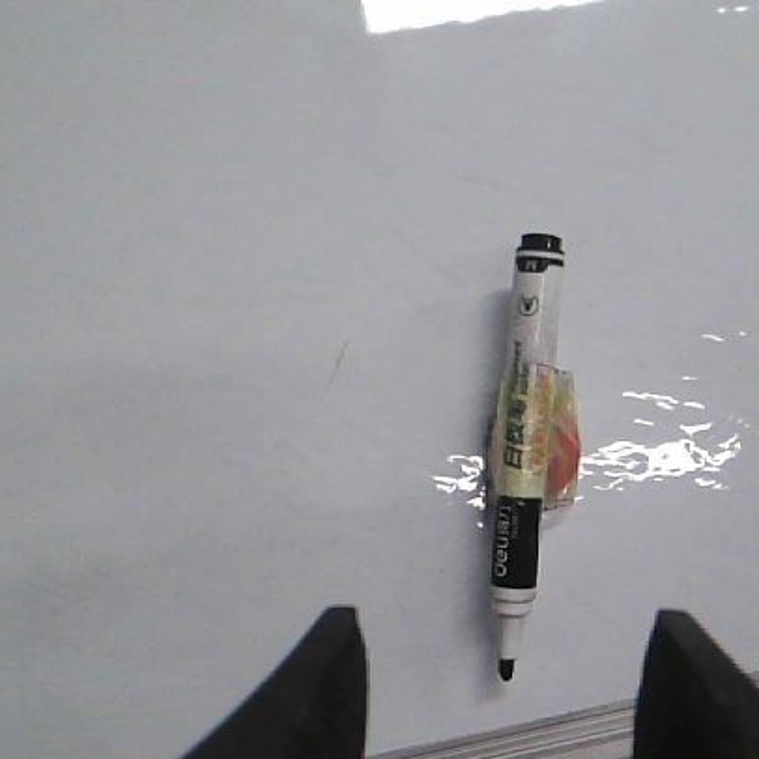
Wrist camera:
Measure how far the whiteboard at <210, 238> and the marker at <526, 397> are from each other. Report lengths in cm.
approximately 11.2 centimeters
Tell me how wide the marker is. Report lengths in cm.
approximately 1.5 centimeters
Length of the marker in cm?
approximately 13.5 centimeters
